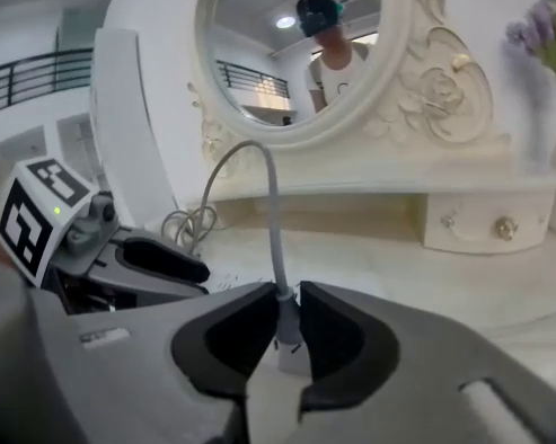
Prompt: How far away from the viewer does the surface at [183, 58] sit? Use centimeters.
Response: That's 35.9 centimeters.

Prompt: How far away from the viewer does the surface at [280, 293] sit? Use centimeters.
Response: That's 10.8 centimeters.

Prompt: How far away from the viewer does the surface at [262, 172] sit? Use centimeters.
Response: That's 40.0 centimeters.

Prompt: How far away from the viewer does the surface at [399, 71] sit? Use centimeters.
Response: That's 15.5 centimeters.

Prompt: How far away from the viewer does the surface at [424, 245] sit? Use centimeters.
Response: That's 17.0 centimeters.

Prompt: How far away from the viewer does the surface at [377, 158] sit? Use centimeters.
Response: That's 24.4 centimeters.

